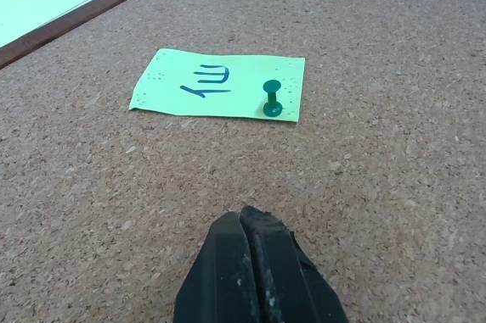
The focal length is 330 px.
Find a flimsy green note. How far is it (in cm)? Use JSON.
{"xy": [198, 85], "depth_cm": 15.6}
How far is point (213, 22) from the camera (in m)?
0.193
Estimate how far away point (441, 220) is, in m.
0.104
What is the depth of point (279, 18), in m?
0.191
